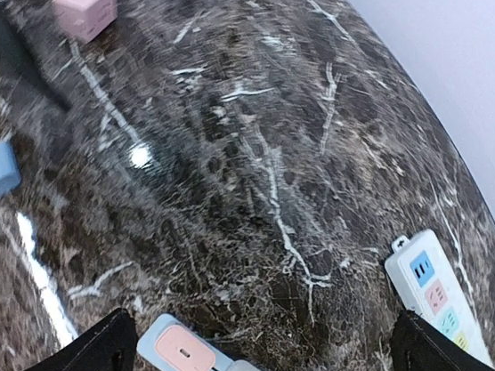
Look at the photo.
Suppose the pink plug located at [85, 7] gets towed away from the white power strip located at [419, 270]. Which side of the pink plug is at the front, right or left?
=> Left.
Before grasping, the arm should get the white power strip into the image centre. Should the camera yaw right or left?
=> Right.
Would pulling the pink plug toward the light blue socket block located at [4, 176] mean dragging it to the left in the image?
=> Yes.
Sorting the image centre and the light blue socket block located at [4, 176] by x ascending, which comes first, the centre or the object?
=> The object.
